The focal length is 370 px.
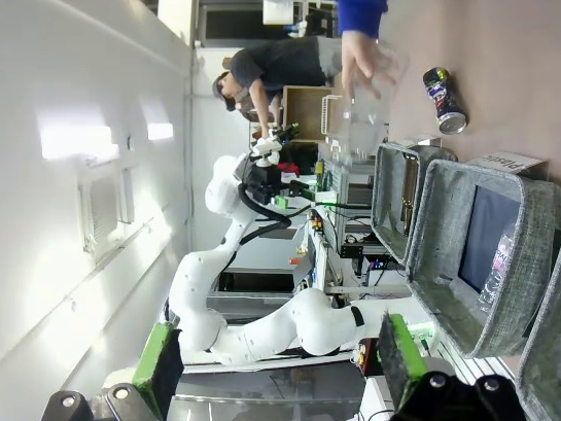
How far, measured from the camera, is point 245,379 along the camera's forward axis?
12.766 feet

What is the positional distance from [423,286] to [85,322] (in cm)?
253.5

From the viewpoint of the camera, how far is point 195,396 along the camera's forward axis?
357.7cm

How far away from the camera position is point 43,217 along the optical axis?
6.480ft

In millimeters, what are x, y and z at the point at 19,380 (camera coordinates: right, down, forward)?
(-1424, 916, 1531)

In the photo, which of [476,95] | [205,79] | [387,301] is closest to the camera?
[476,95]

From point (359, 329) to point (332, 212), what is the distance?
140.0cm

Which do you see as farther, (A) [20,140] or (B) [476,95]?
(A) [20,140]

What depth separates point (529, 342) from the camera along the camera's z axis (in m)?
0.305

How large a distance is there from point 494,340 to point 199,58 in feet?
17.895

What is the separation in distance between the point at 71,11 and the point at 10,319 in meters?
2.108

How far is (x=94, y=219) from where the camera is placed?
8.678 ft

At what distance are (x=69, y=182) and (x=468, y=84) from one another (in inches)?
97.19

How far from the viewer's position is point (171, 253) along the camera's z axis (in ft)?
14.599

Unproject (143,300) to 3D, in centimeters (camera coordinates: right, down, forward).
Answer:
(-138.2, 89.9, 353.1)

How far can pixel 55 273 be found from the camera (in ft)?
6.753

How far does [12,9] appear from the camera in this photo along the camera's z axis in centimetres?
149.2

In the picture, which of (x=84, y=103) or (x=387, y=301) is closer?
(x=387, y=301)

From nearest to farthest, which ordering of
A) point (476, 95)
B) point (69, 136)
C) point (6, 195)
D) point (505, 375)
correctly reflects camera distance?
point (505, 375)
point (476, 95)
point (6, 195)
point (69, 136)

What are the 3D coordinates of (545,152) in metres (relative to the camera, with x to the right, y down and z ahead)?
(0.348, -0.079, 0.402)

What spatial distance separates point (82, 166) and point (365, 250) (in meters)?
2.110

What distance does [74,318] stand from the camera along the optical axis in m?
2.242

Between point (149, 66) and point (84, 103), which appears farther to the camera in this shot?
point (149, 66)
